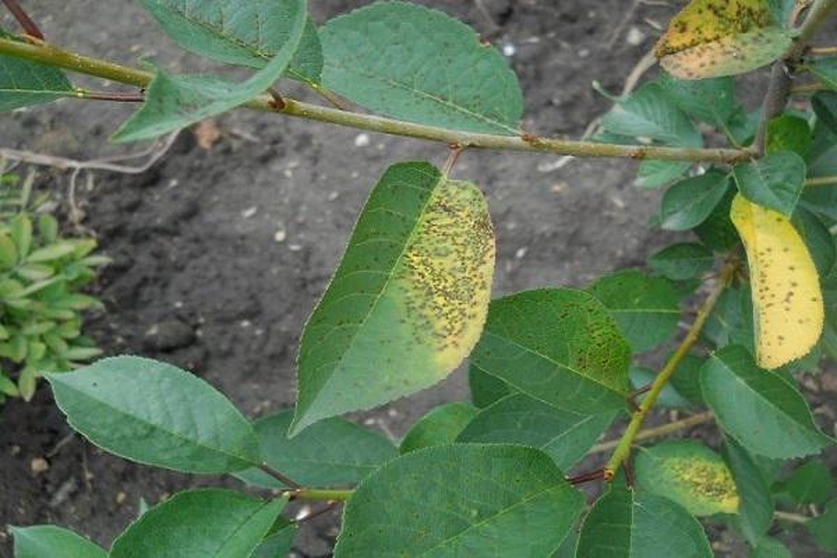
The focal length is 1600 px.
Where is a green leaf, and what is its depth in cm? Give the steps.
Pixel: (398, 295)
Endpoints: (292, 434), (465, 183)
Size in pixels = √((465 - 292)² + (434 - 183)²) = 305 px
True size ≈ 9.4 cm
Depth = focal length × true size / size in pixels = 1600 × 9.4 / 305 = 49.3 cm
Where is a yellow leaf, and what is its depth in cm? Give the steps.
Pixel: (779, 285)
Endpoints: (759, 205), (795, 359)
Size in pixels = √((795 - 759)² + (359 - 205)²) = 158 px
True size ≈ 5.6 cm
Depth = focal length × true size / size in pixels = 1600 × 5.6 / 158 = 56.7 cm
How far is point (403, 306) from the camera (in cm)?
49.2
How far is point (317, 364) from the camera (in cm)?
47.8
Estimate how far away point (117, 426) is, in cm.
56.5
